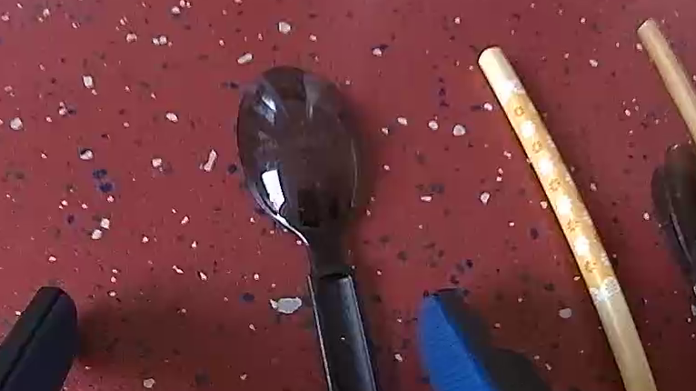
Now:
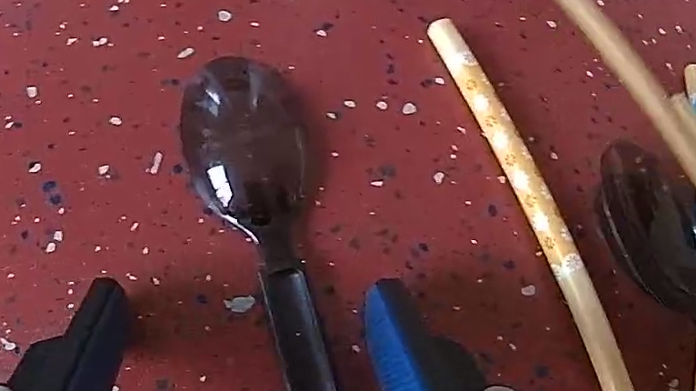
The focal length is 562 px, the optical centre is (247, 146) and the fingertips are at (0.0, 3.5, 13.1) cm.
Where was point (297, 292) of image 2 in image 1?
[345, 297]
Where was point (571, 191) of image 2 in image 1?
[607, 221]
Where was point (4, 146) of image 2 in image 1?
[55, 132]
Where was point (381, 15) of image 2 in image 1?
[434, 40]
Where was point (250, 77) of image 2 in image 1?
[306, 88]
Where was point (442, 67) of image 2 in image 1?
[490, 94]
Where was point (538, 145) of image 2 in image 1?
[579, 174]
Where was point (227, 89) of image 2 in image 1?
[283, 97]
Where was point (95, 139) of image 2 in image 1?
[151, 133]
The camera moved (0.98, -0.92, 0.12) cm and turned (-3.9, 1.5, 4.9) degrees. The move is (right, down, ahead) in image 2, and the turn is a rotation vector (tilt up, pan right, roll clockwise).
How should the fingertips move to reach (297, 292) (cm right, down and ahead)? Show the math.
In image 1: (345, 297)
Lens distortion: small
Without the rotation = (345, 297) rotated by (3.9, -1.5, -4.9) degrees = (339, 248)
Parallax in y = 248 - 292 = -44 px
Pixels from centre = 248 - 146 = 102 px
Depth = (focal length × move down - pixels from centre × move ahead) / parallax = (562 × (-0.92) - 102 × 0.12) / (-44) = (-517.04 - 12.24) / (-44) = -529.28 / (-44) = 12.0 cm
Right of the camera = (x - centre x) × depth / focal length = (297 - 247) × 12.0 / 562 = 1.1 cm
Down from the camera = (y - centre y) × depth / focal length = (292 - 146) × 12.0 / 562 = 3.1 cm
Offset = (right, down, depth) - fingertips = (1.1, 3.1, 12.0) - (0.0, 3.5, 13.1) = (1.1, -0.4, -1.1) cm
Is that point where the fingertips would close? yes
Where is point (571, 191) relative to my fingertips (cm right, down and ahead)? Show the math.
In image 1: (607, 221)
Lens distortion: significant, but it mostly cancels in the depth
Without the rotation = (607, 221) rotated by (3.9, -1.5, -4.9) degrees = (588, 152)
Parallax in y = 152 - 191 = -39 px
Pixels from centre = 152 - 146 = 6 px
Depth = (focal length × move down - pixels from centre × move ahead) / parallax = (562 × (-0.92) - 6 × 0.12) / (-39) = (-517.04 - 0.72) / (-39) = -517.76 / (-39) = 13.3 cm
Right of the camera ≈ 8.7 cm
Down from the camera ≈ 1.2 cm
Offset = (right, down, depth) - fingertips = (8.7, 1.2, 13.3) - (0.0, 3.5, 13.1) = (8.7, -2.3, 0.2) cm
Is that point where the fingertips would close? no
